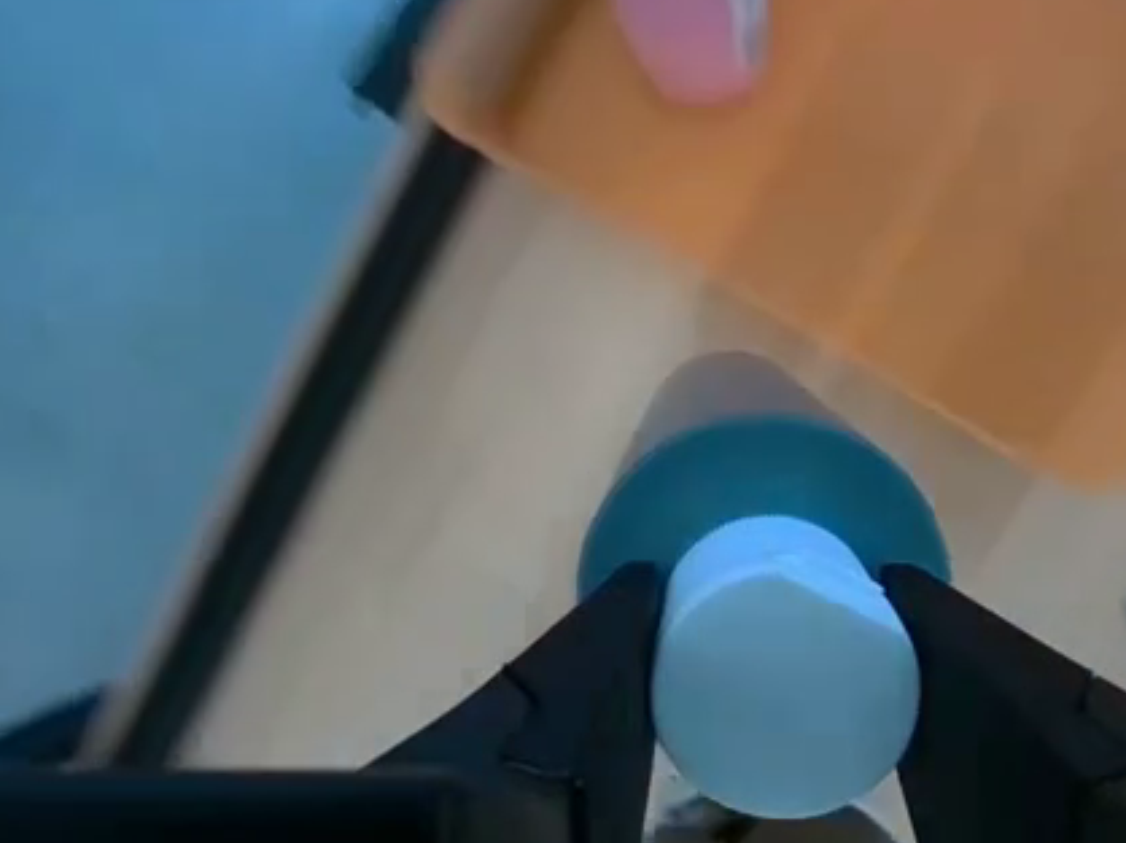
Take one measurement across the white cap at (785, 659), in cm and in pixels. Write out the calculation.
Actual size ≈ 3.2 cm
Edges: (785, 518), (785, 817)
Size in pixels = 817 − 518 = 299 px
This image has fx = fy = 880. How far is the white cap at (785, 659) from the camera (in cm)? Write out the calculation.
Depth = focal length × actual size / size in pixels = 880 × 3.2 / 299 = 9.4 cm
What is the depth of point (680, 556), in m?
0.111
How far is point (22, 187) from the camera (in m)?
1.267
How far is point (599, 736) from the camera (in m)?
0.067
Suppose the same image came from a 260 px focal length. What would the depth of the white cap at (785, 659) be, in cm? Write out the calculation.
Depth = focal length × actual size / size in pixels = 260 × 3.2 / 299 = 2.8 cm
